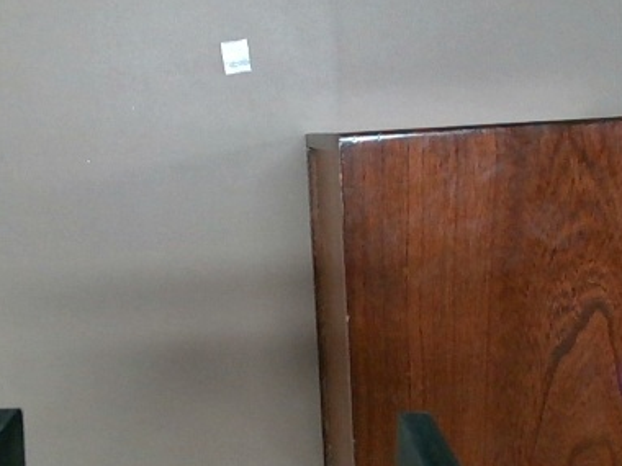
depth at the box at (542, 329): 394 millimetres
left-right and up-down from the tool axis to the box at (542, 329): 191 millimetres right / 47 millimetres down
